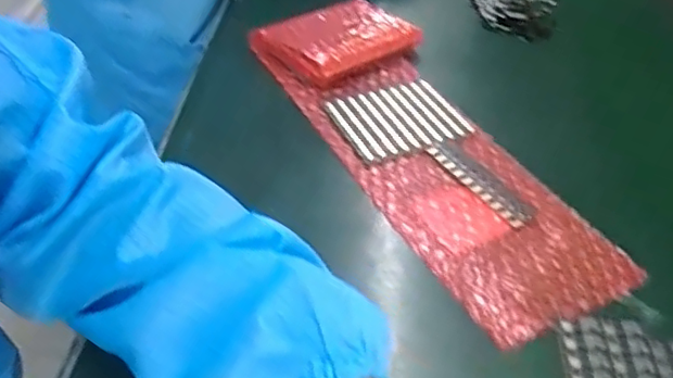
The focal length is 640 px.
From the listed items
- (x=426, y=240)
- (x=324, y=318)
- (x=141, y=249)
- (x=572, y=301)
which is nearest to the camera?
(x=324, y=318)

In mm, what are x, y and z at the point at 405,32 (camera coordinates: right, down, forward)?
(64, -146, 596)

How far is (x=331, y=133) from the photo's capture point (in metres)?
0.497

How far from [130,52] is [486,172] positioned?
1.699 ft

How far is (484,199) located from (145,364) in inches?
10.29

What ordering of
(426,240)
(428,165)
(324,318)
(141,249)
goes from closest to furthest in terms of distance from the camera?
(324,318), (141,249), (426,240), (428,165)

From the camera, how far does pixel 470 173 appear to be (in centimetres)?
46.7

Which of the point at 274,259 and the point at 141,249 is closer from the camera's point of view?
the point at 274,259

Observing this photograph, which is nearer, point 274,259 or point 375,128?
point 274,259

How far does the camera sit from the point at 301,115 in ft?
1.704

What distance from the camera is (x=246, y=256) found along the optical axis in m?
0.267

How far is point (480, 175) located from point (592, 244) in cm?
9.3

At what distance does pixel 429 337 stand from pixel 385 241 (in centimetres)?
7.0

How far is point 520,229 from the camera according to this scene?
42.2 cm

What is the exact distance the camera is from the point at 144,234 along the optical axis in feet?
1.001

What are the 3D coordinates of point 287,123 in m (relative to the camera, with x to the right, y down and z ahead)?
(-0.040, -0.053, 0.515)

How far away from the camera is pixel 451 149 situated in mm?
487

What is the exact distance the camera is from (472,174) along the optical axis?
18.36 inches

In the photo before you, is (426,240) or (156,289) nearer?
(156,289)

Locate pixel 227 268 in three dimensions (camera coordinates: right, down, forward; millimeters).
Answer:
(-45, 33, 267)

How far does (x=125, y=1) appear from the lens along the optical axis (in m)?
0.773

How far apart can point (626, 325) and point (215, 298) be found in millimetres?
246

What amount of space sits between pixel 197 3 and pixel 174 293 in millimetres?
552
